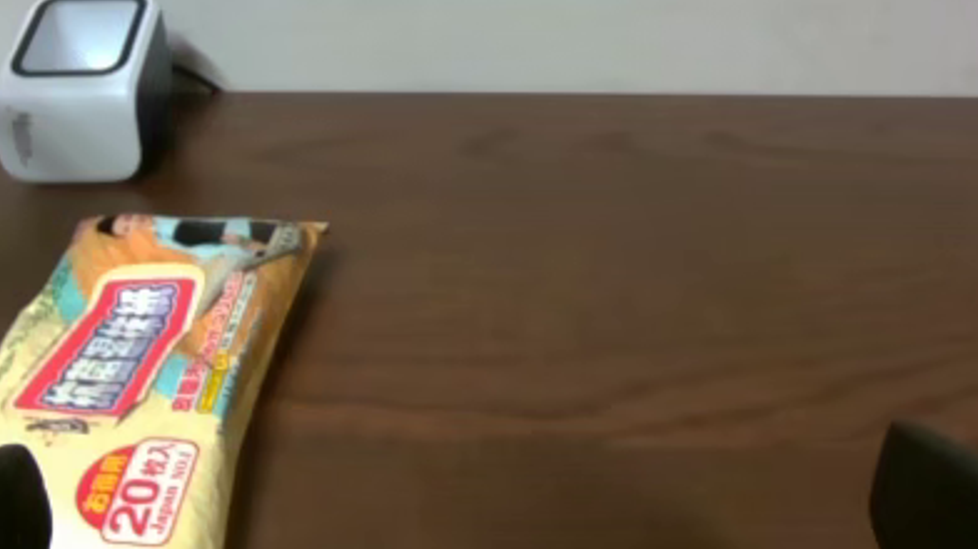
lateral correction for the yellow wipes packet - left
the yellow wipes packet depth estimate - 29.0 centimetres
